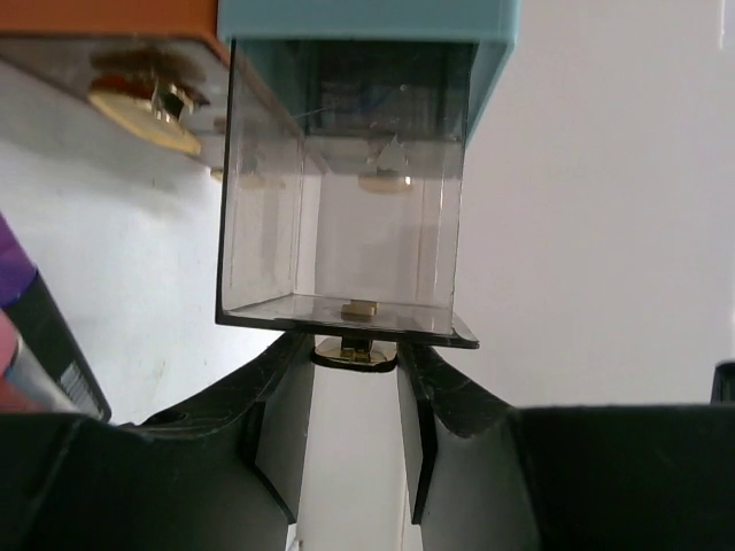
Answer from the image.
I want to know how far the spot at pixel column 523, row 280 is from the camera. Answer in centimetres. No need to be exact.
about 57cm
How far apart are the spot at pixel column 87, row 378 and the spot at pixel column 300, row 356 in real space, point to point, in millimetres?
about 96mm
